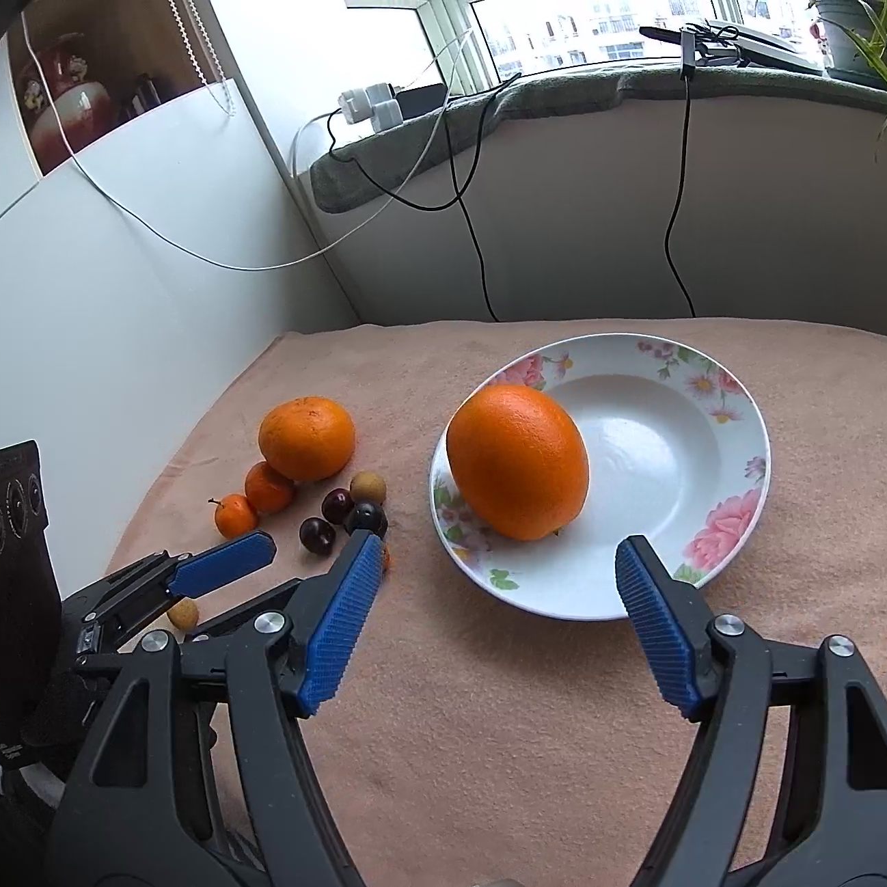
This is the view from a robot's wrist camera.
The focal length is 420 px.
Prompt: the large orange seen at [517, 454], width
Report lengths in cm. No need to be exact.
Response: 6 centimetres wide.

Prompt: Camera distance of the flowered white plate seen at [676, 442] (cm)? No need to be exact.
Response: The camera is 22 centimetres from the flowered white plate seen at [676, 442].

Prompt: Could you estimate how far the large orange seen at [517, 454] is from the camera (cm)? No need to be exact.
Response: Approximately 18 centimetres.

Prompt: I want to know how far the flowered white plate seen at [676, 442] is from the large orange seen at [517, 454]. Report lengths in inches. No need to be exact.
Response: It comes to 4 inches.

